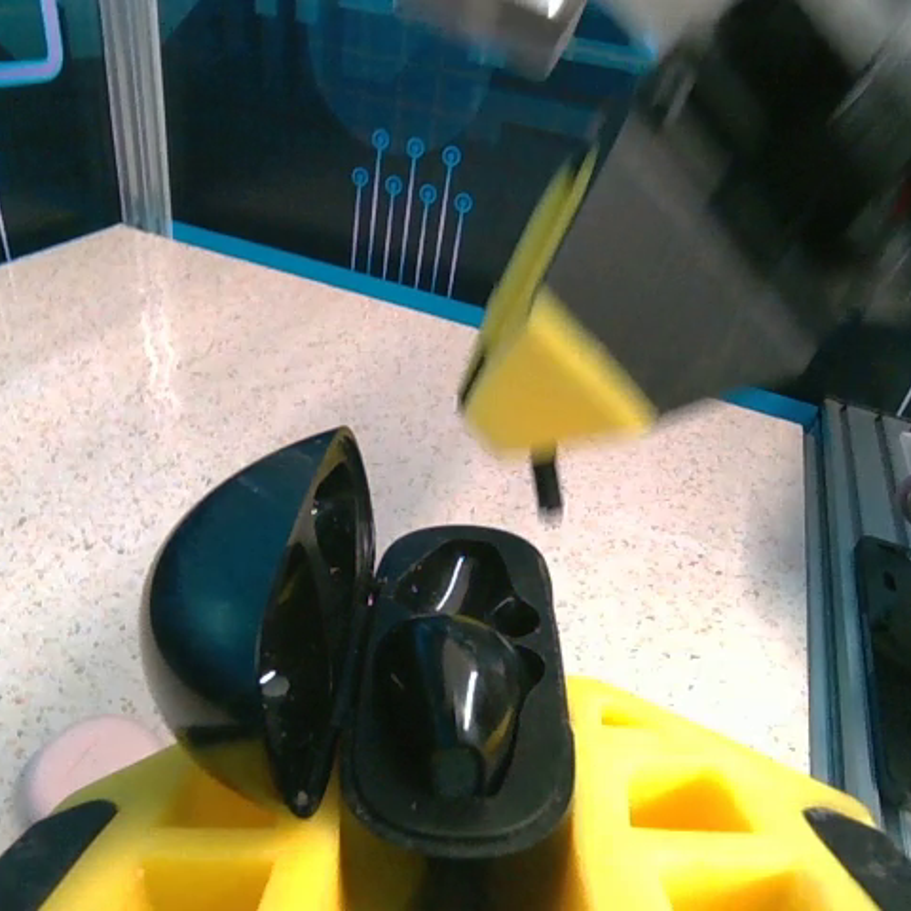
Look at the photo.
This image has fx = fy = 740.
Input: Would the glossy black charging case at pixel (291, 653) go between two walls 22 millimetres apart?
Output: nope
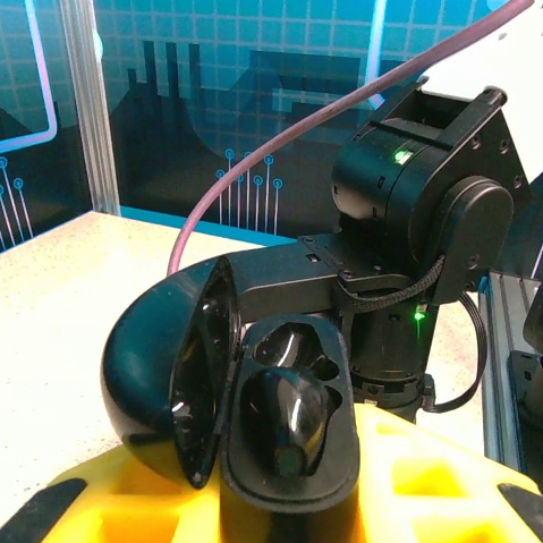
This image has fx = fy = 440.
Input: Would the black charging case at pixel (178, 363) go between two walls 80 millimetres apart?
Output: yep
